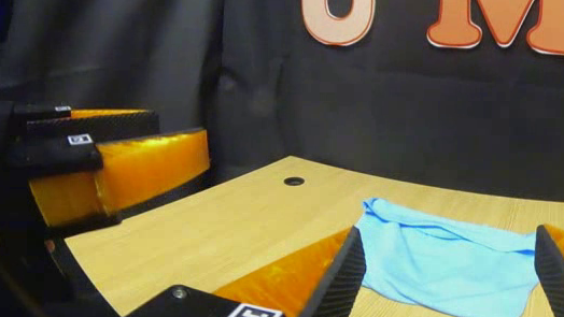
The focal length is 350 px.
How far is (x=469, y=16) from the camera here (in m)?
0.51

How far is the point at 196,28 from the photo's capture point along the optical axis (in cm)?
91.4

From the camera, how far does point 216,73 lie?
1.01m

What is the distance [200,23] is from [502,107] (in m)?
0.82

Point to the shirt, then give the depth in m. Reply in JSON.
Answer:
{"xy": [450, 269], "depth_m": 0.478}

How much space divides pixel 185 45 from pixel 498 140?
855mm

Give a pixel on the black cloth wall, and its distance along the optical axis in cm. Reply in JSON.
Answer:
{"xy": [506, 119], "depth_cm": 55.5}

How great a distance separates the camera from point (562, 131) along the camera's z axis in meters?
0.48

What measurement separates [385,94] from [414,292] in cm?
49.8

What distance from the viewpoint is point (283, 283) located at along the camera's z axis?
127 millimetres

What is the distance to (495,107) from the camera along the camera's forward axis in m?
0.56

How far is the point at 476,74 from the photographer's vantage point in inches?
22.03

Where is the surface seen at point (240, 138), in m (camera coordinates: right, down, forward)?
(-0.129, -0.064, 1.071)

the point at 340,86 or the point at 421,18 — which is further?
the point at 340,86

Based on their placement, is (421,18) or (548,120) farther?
(421,18)

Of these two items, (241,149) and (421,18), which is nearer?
(421,18)

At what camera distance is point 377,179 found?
850 mm

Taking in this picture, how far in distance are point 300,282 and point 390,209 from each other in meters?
0.59

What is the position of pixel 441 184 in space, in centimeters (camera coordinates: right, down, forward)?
(36.5, 7.8, 74.9)
